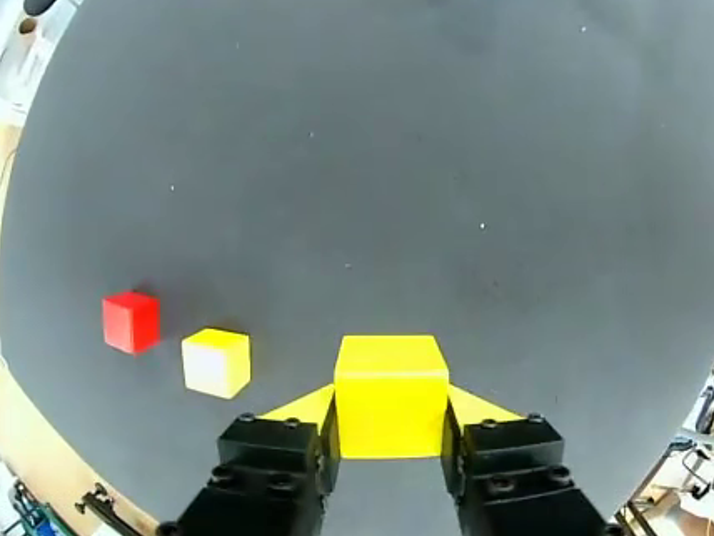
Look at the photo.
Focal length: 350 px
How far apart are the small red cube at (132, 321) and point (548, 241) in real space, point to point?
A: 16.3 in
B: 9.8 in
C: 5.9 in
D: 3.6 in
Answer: B
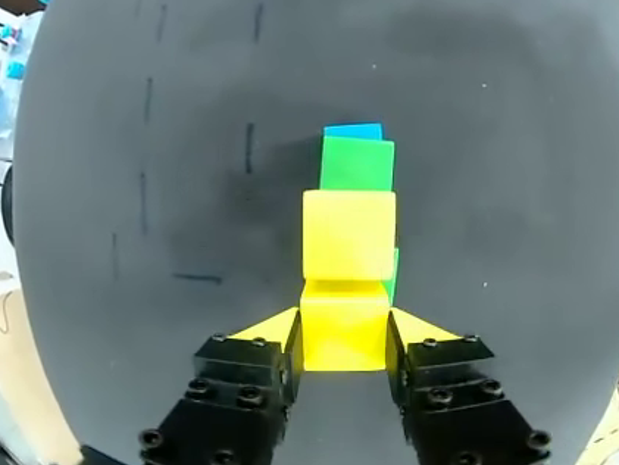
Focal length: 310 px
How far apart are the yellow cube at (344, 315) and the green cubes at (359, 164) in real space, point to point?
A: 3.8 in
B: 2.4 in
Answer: B
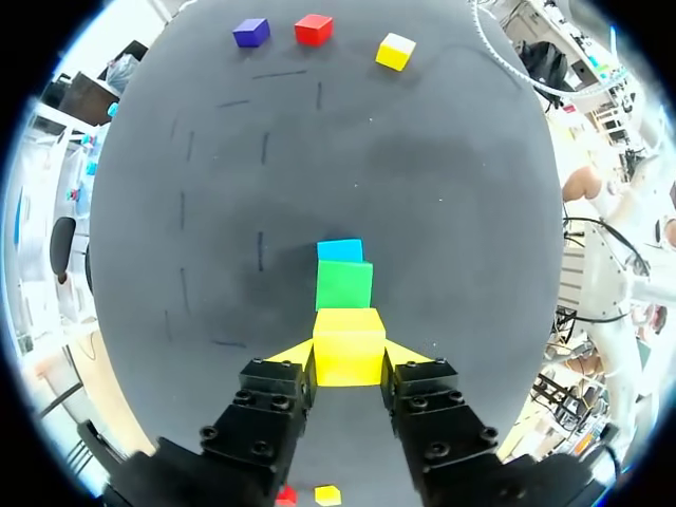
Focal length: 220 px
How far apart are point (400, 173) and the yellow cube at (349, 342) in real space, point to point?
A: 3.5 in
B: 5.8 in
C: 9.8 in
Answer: B
